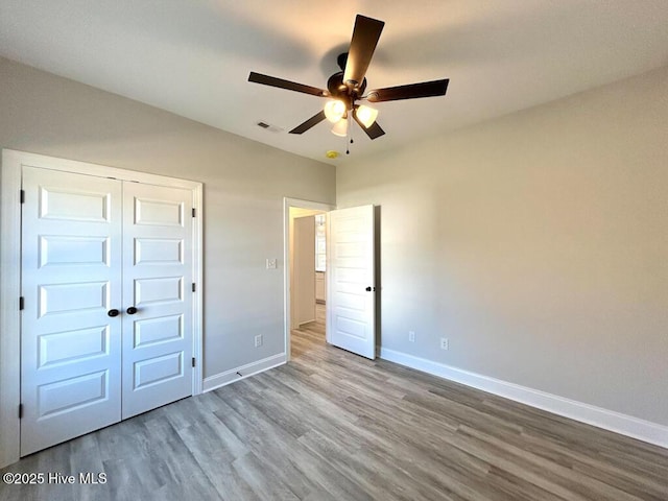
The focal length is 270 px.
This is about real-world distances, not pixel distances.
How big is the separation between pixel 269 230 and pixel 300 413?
2066mm

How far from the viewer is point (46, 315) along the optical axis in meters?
2.00

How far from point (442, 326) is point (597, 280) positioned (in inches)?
56.8

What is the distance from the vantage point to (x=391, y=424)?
2270 mm

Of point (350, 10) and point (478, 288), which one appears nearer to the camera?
point (350, 10)

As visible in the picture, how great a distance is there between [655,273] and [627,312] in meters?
0.35

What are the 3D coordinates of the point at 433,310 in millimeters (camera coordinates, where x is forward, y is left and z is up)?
(3182, -1194, -719)

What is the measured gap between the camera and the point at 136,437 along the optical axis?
2.12 m

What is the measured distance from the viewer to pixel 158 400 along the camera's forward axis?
2518 mm

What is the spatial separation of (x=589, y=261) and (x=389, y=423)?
220 cm

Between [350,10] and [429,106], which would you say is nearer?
[350,10]

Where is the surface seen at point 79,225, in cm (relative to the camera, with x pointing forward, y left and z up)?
(212, 203, 20)

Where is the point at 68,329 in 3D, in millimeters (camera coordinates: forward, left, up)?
(2082, 2082, -618)

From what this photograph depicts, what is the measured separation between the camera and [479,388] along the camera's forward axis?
111 inches

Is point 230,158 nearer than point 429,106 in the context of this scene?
No

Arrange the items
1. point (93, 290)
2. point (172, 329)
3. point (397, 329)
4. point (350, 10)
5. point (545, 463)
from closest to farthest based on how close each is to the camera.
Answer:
1. point (350, 10)
2. point (545, 463)
3. point (93, 290)
4. point (172, 329)
5. point (397, 329)

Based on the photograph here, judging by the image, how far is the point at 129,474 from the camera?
1770 millimetres

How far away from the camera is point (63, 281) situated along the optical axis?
6.75ft

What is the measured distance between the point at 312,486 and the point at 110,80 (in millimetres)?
3330

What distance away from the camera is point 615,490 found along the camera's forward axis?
165 centimetres

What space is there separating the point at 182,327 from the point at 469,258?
3102mm

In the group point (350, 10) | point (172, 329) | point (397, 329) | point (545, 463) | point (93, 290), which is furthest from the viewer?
point (397, 329)

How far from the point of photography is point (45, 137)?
6.58 ft
